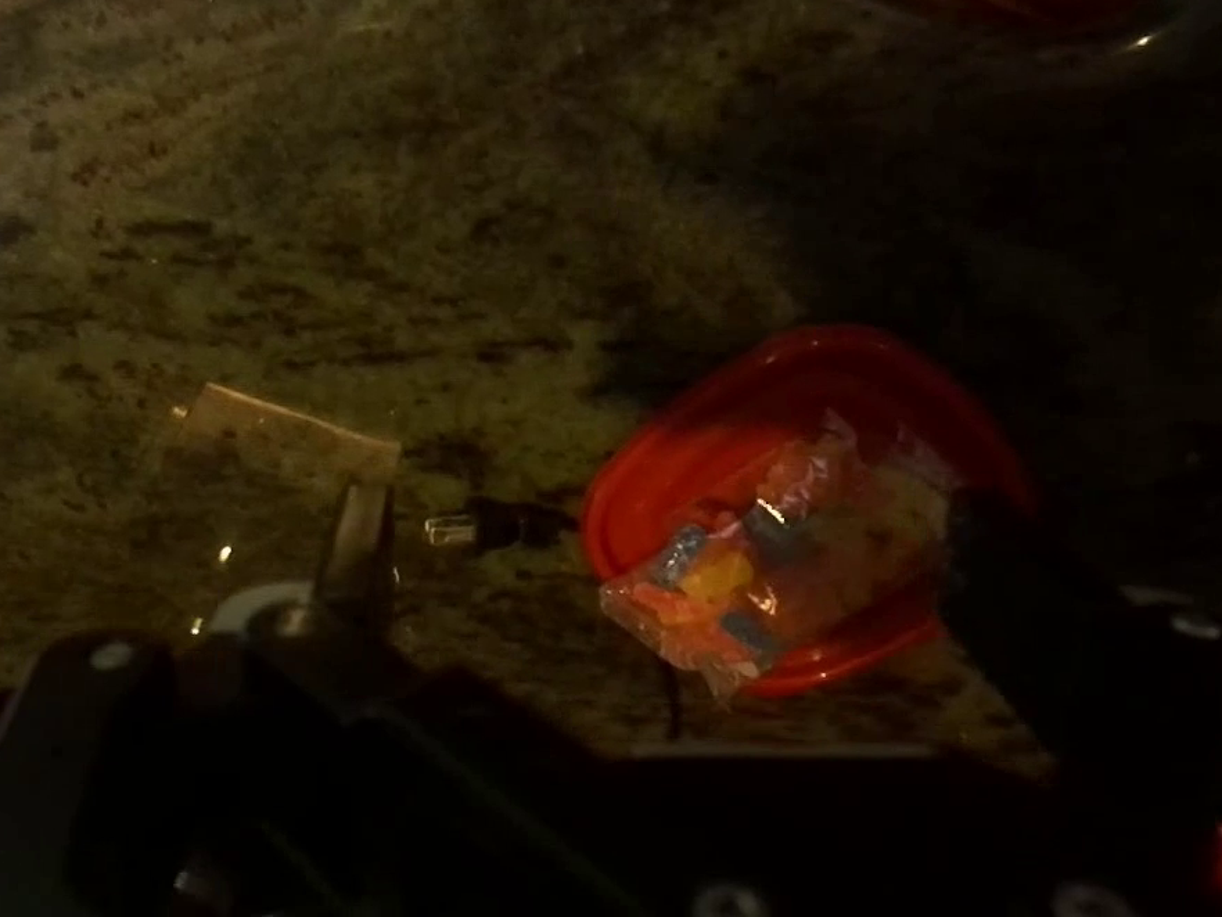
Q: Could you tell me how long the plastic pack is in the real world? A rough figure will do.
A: Approximately 14 centimeters
